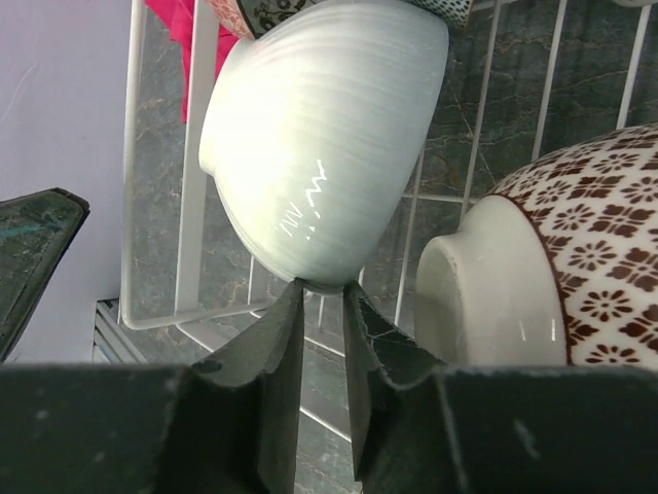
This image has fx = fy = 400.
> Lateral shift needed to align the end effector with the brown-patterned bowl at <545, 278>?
right 4.5 cm
